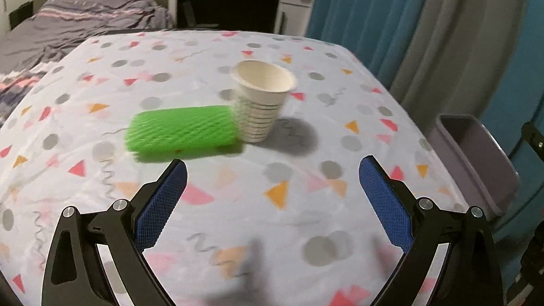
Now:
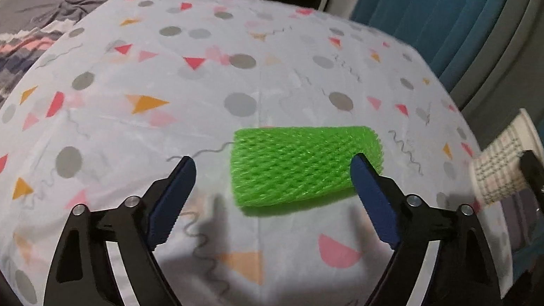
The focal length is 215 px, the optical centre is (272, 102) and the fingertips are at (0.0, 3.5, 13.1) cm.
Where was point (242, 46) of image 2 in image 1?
[164, 67]
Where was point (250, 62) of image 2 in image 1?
[166, 77]
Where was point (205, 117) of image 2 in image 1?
[128, 111]
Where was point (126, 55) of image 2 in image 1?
[89, 81]
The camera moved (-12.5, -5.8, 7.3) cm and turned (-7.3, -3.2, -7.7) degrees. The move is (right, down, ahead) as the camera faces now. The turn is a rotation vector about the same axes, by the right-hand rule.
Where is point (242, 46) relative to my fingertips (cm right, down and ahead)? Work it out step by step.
In image 1: (164, 67)
Lens distortion: too large to triangulate
Depth by eye ≈ 27.8 cm
Right of the camera ≈ -4.0 cm
Down from the camera ≈ -7.4 cm
From the fingertips = (right, down, depth) − fingertips = (-4.0, -7.4, 27.8) − (0.0, 3.5, 13.1) = (-4.0, -10.9, 14.7) cm
Between the fingers? no
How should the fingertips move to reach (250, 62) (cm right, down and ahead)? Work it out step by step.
In image 1: (166, 77)
Lens distortion: too large to triangulate
Depth by eye ≈ 25.8 cm
Right of the camera = (x − centre x) × depth ÷ focal length = (250 − 272) × 25.8 ÷ 215 = -2.6 cm
Down from the camera = (y − centre y) × depth ÷ focal length = (62 − 102) × 25.8 ÷ 215 = -4.8 cm
From the fingertips = (right, down, depth) − fingertips = (-2.6, -4.8, 25.8) − (0.0, 3.5, 13.1) = (-2.6, -8.3, 12.7) cm
Between the fingers? no
